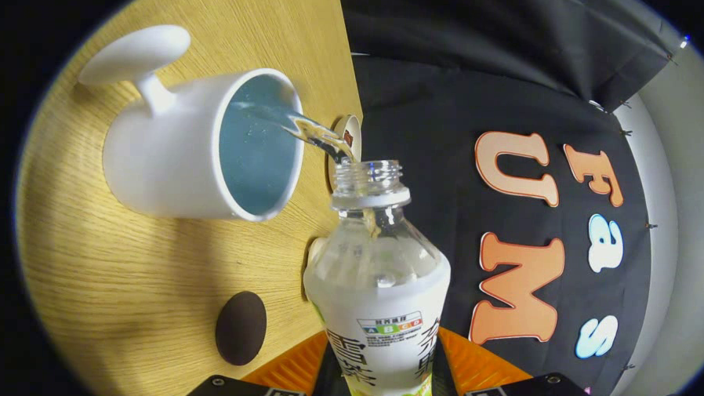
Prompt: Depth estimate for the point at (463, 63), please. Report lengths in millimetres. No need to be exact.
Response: 783 mm.

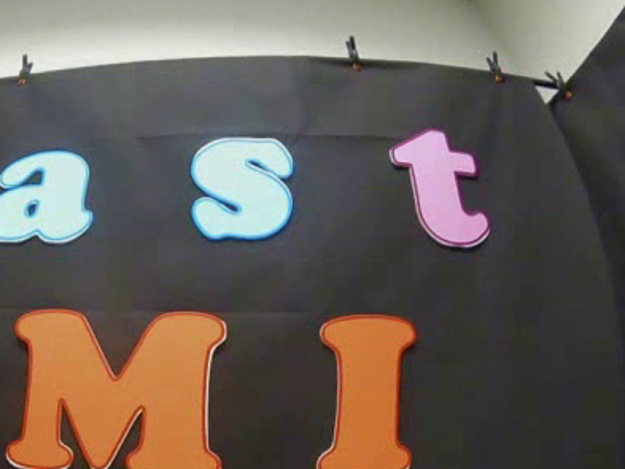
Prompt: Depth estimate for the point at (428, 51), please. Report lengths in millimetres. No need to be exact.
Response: 2056 mm.

